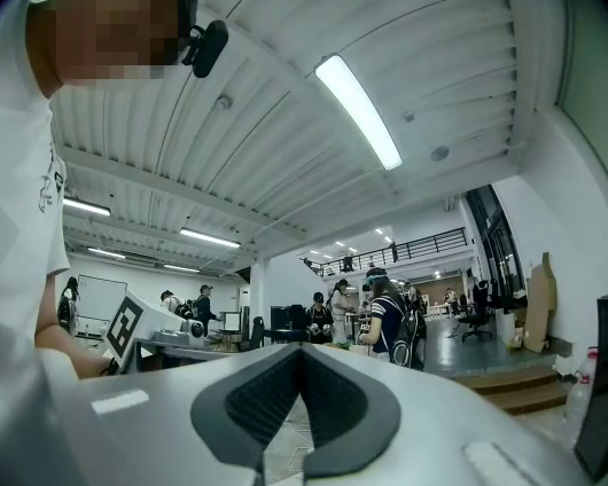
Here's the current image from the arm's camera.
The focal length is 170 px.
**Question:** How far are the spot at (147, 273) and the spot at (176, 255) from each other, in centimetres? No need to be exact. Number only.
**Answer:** 116

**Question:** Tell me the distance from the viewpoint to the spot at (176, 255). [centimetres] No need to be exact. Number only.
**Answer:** 445

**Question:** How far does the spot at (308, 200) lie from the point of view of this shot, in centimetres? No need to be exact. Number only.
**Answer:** 276

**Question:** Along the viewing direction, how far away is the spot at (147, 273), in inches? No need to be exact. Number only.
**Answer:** 163

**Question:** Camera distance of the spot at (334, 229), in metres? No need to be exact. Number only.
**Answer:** 3.26

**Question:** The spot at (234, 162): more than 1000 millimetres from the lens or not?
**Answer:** Yes.

